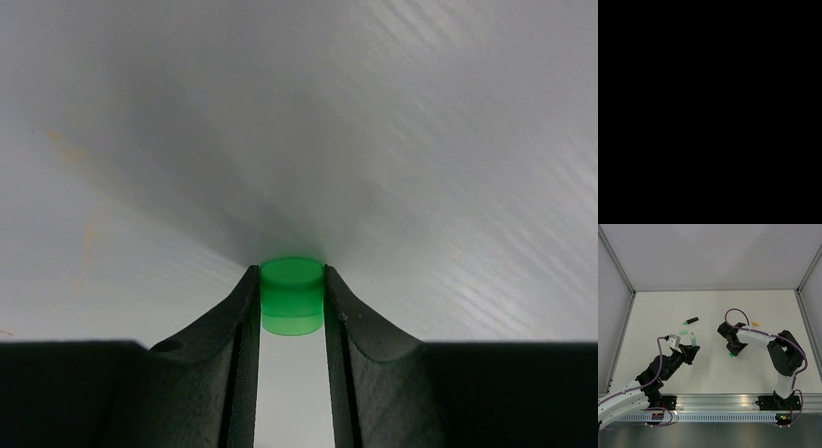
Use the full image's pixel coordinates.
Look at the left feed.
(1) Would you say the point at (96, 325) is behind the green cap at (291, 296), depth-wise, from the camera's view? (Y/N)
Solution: Y.
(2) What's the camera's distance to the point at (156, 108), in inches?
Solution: 4.7 inches.
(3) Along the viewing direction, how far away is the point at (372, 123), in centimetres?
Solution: 12.1 centimetres.
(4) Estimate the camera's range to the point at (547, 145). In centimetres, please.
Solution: 12.3 centimetres.
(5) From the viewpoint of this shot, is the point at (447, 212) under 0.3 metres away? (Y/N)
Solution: Y.
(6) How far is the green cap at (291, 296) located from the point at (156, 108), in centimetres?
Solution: 8.1 centimetres.
